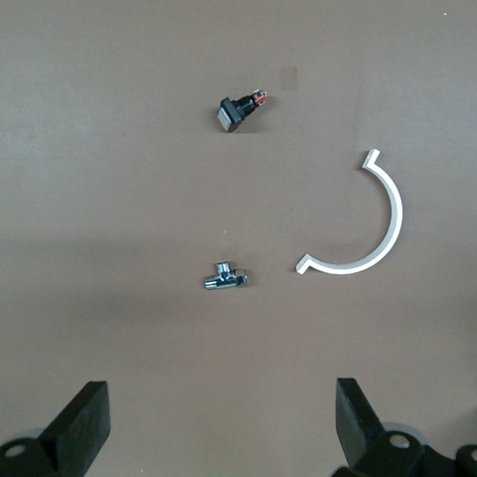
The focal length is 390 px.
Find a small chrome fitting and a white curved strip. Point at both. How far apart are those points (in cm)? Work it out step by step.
Small chrome fitting: pixel (227, 278), depth ~ 54.0 cm
White curved strip: pixel (377, 255), depth ~ 52.5 cm
Difference in the image plane ~ 20.8 cm
Depth difference = 54.0 - 52.5 = 1.5 cm
Straight-line distance = sqrt(difference in the image plane**2 + depth difference**2) = sqrt(20.8**2 + 1.5**2) = 20.9 cm
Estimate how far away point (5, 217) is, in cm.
54.4
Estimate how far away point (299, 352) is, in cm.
57.2
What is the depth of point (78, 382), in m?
0.587
